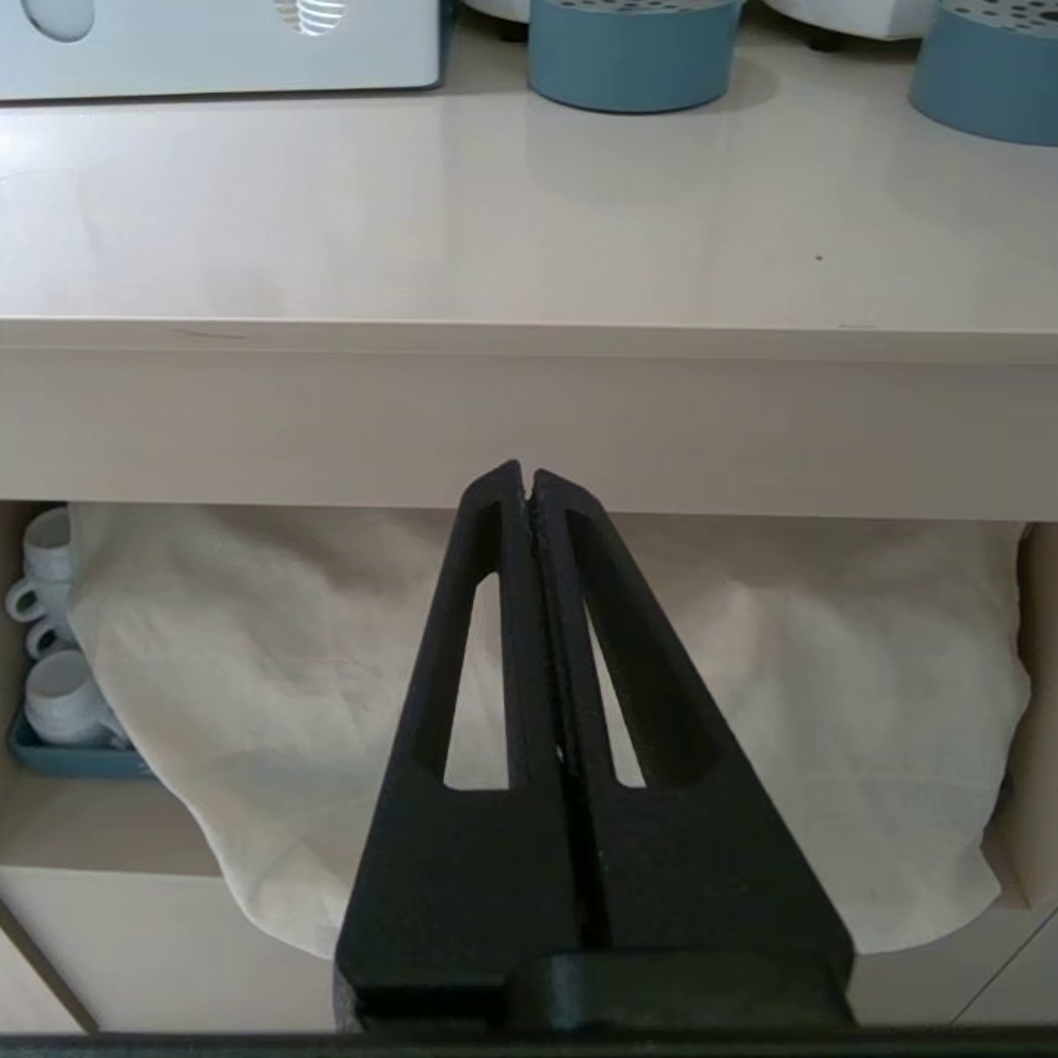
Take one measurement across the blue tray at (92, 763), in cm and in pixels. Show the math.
True size ≈ 11.4 cm
Edges: (9, 735), (142, 780)
Size in the image = sqrt((142 - 9)^2 + (780 - 735)^2) = 140 px
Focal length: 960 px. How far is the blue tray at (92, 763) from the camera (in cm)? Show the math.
Depth = focal length * true size / size in the image = 960 * 11.4 / 140 = 78.2 cm
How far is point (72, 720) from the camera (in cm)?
76.3
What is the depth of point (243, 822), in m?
0.717
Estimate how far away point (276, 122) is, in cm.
53.6
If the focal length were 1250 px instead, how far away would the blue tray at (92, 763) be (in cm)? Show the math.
Depth = focal length * true size / size in the image = 1250 * 11.4 / 140 = 101.8 cm
